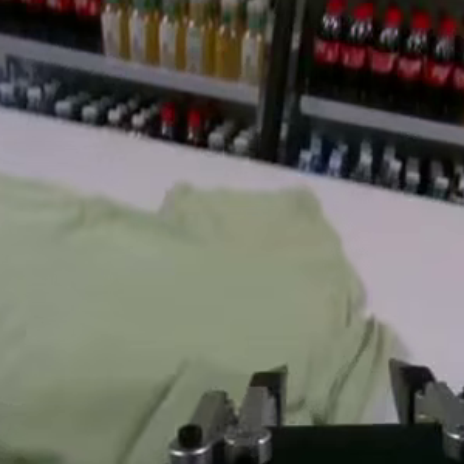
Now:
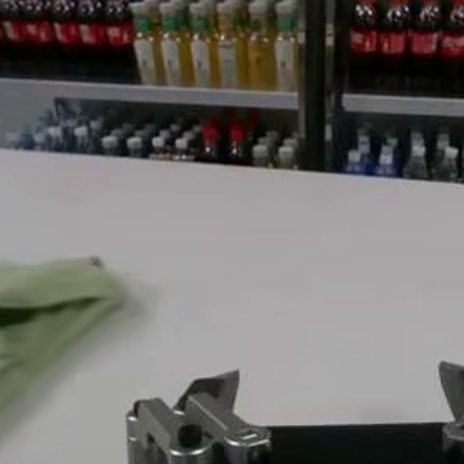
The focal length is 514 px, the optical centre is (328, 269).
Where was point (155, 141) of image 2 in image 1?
[111, 114]
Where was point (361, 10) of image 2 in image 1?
[327, 20]
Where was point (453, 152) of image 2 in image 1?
[397, 165]
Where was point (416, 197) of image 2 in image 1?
[359, 199]
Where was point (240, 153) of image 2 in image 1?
[196, 138]
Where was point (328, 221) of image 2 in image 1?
[280, 210]
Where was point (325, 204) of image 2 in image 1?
[279, 195]
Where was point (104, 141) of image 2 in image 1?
[57, 106]
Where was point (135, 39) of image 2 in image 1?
[102, 11]
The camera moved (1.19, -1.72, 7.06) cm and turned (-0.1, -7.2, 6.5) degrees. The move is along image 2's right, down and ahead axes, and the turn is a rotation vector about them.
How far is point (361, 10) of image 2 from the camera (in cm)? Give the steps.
Same point in image 1: (327, 20)
Lens distortion: small
Corrected for the turn = (327, 20) rotated by (0.1, 7.2, -6.5) degrees = (363, 16)
Disparity in y = 16 − 10 = 6 px, too small to triangulate
Estimated depth ≈ 117.0 cm
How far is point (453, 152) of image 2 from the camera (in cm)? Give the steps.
Same point in image 1: (397, 165)
Lens distortion: small
Corrected for the turn = (397, 165) rotated by (0.1, 7.2, -6.5) degrees = (451, 151)
Disparity in x = 451 − 453 = -2 px, too small to triangulate
Estimated depth ≈ 128.0 cm
